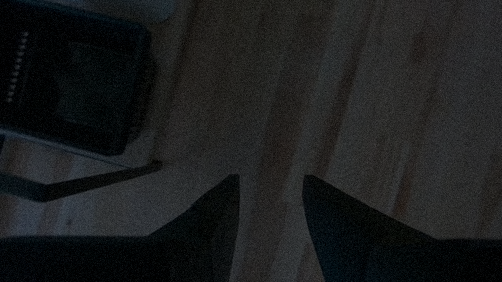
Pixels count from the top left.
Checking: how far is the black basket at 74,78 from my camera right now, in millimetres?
274
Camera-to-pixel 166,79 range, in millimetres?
272
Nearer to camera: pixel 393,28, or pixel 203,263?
pixel 203,263
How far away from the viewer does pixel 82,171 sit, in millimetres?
321
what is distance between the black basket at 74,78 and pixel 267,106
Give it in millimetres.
216
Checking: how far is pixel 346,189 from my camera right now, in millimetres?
308
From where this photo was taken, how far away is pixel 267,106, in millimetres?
311
